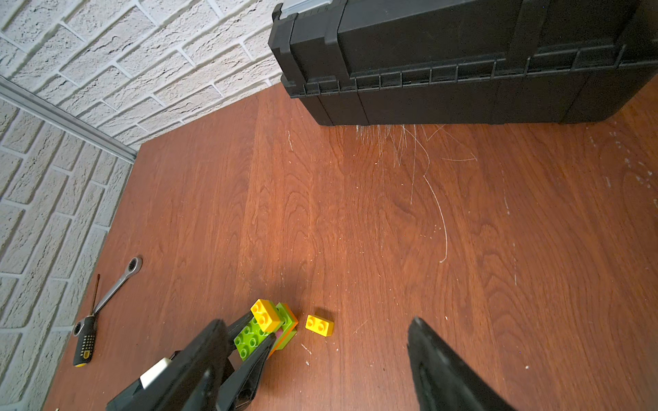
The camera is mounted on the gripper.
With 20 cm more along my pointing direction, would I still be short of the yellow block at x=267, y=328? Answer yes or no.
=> No
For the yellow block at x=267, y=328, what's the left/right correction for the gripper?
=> Roughly 6.4 cm left.
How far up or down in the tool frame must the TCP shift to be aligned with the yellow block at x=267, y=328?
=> Move the gripper 16.8 cm down.
